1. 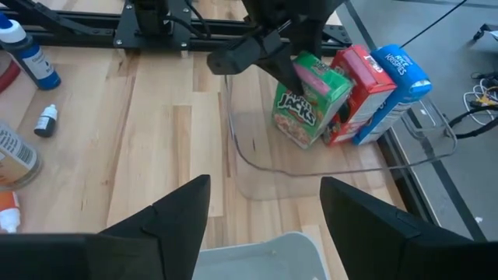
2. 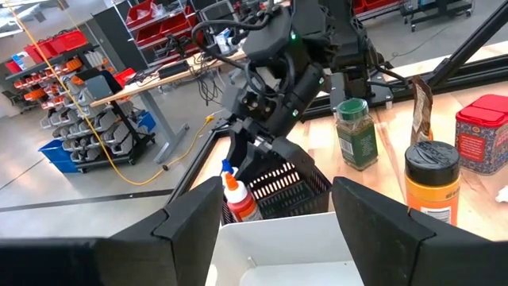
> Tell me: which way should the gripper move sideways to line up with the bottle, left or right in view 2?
right
